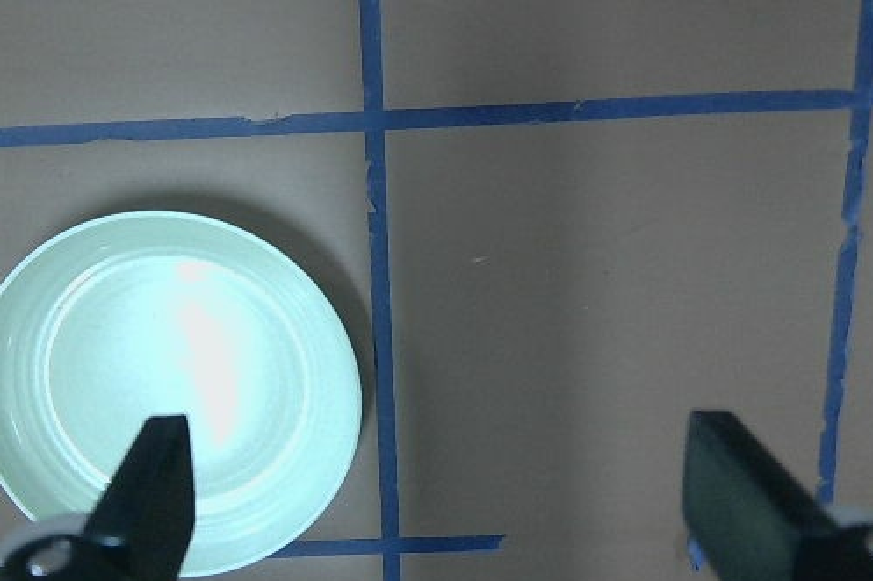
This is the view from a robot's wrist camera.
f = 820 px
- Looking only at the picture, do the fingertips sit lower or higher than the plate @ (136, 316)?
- Lower
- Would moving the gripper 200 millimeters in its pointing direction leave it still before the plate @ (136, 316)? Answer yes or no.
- Yes
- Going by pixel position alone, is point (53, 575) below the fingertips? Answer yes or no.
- Yes
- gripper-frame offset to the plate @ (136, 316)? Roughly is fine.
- Left: 14 centimeters, then down: 6 centimeters, then forward: 25 centimeters
